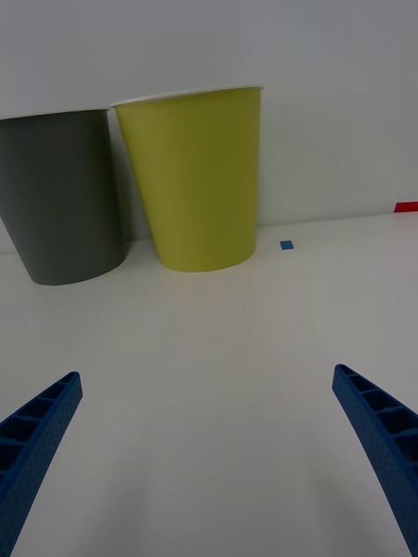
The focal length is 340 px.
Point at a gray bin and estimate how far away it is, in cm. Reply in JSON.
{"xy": [58, 196], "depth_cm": 44.7}
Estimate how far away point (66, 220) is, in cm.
46.4
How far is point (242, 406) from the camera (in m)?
0.26
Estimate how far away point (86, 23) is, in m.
0.50
